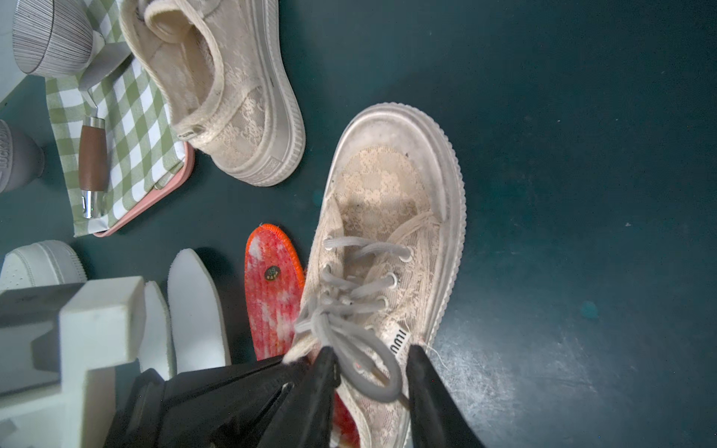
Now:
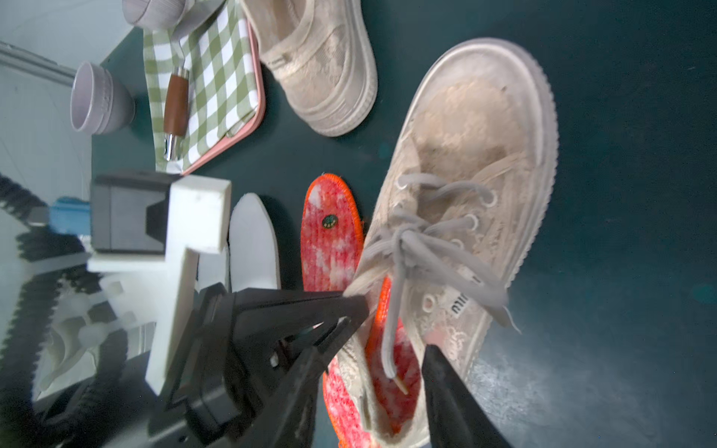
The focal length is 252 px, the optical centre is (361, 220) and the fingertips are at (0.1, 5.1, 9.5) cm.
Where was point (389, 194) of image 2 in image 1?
[318, 254]
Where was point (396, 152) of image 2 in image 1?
[322, 211]
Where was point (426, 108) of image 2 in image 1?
[343, 169]
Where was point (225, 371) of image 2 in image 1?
out of view
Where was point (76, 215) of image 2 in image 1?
out of view
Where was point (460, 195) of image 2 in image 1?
[379, 255]
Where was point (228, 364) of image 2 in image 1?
out of view
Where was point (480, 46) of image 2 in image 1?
[383, 114]
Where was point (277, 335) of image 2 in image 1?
[210, 428]
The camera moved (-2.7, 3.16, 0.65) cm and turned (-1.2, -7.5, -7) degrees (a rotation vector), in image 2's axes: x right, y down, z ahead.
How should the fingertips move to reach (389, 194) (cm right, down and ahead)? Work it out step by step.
Same point in image 1: (318, 254)
Lens distortion: small, but non-square pixels can throw off triangulation
Depth ≈ 15.7 cm
Right of the camera = (x − centre x) × depth ÷ focal length = (389 − 361) × 15.7 ÷ 252 = 1.7 cm
Down from the camera = (y − centre y) × depth ÷ focal length = (194 − 220) × 15.7 ÷ 252 = -1.6 cm
From the fingertips = (right, down, depth) − fingertips = (1.7, -1.6, 15.7) − (0.1, 5.1, 9.5) = (1.6, -6.7, 6.2) cm
Between the fingers? no
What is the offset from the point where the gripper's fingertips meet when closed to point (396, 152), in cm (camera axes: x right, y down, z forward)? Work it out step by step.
Same point in image 1: (322, 211)
Lens distortion: small, but non-square pixels can throw off triangulation
Depth ≈ 16.9 cm
Right of the camera ≈ 2.3 cm
Down from the camera ≈ -4.3 cm
From the fingertips = (right, down, depth) − fingertips = (2.3, -4.3, 16.9) − (0.1, 5.1, 9.5) = (2.2, -9.4, 7.4) cm
Between the fingers? no
